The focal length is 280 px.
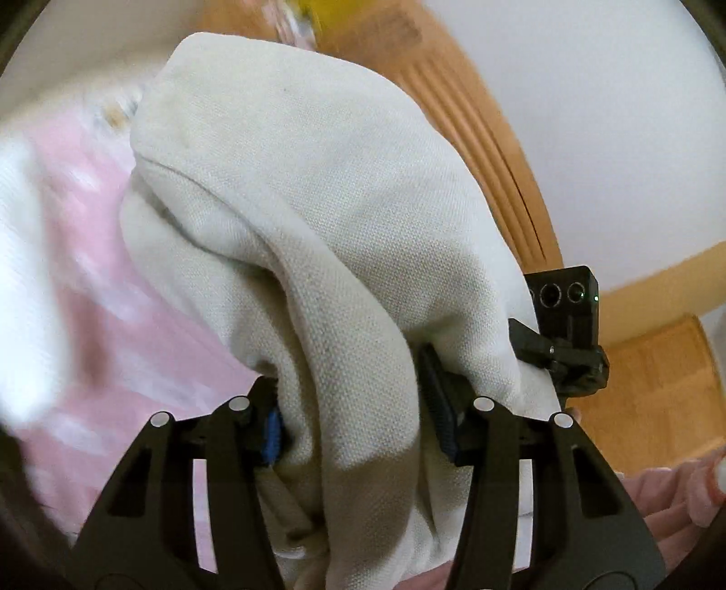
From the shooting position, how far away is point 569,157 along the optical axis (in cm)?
86.2

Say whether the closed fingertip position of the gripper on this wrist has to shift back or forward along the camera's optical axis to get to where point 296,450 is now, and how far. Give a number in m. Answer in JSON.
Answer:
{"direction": "back", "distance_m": 0.056}

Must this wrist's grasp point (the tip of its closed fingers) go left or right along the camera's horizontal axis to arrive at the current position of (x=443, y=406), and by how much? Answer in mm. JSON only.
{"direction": "right", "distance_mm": 25}

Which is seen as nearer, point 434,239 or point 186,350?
point 434,239

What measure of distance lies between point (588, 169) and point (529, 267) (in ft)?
1.934

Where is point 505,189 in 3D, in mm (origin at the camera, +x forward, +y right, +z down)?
(1084, 619, -415)

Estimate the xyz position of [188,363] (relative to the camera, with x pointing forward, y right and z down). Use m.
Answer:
(0.370, -0.281, 0.128)

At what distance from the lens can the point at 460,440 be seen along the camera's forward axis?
0.067 metres

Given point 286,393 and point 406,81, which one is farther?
point 406,81

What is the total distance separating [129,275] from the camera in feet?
1.068

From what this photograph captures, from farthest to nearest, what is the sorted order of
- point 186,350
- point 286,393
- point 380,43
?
point 380,43, point 186,350, point 286,393

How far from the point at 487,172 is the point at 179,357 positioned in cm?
123.8

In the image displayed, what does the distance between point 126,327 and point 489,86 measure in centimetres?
130.4

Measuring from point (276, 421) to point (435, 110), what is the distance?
1221 millimetres

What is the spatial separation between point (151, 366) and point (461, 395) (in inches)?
17.12

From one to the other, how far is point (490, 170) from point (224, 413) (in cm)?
126.5

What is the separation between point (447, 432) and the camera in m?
0.074

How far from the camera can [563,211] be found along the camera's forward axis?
102.4cm

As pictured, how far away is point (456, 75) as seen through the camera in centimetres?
84.4

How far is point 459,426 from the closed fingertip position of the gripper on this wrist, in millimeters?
66

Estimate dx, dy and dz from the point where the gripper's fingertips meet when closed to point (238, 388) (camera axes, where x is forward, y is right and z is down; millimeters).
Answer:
(294, -217, 146)

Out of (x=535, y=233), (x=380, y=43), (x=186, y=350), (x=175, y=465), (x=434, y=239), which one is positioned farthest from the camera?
(x=535, y=233)

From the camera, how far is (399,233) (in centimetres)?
10.2

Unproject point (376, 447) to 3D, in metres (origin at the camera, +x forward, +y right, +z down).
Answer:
(0.071, 0.003, 0.048)

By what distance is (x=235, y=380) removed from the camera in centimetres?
42.7

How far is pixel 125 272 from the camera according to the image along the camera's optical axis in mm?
321

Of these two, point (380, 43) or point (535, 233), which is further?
point (535, 233)
